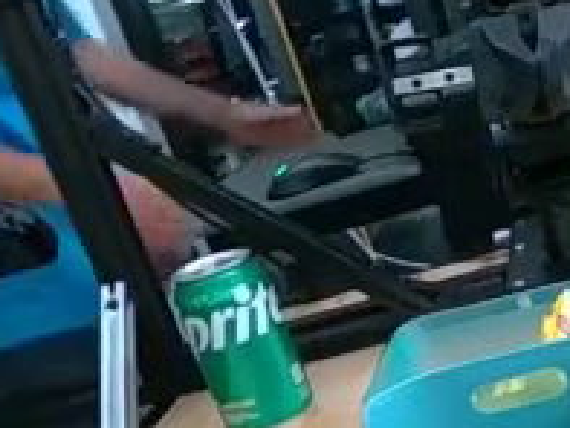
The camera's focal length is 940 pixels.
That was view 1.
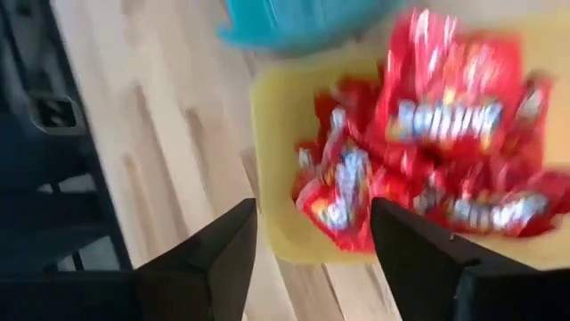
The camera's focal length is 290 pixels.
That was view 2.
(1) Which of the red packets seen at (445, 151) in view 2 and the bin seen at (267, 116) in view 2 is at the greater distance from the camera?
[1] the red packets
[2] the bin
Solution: 2
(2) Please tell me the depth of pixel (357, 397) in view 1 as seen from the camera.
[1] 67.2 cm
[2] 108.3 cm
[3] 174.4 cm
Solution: 1
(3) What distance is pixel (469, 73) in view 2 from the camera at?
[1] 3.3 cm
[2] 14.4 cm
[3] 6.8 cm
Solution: 2
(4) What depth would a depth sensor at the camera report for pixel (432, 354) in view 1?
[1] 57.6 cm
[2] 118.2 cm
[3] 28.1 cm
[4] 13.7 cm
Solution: 1
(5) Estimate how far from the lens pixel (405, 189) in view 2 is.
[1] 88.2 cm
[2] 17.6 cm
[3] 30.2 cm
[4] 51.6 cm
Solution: 2
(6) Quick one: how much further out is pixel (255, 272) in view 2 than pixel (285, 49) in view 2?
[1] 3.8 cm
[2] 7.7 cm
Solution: 1
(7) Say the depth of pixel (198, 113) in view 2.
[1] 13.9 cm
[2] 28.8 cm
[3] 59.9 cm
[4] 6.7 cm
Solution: 2
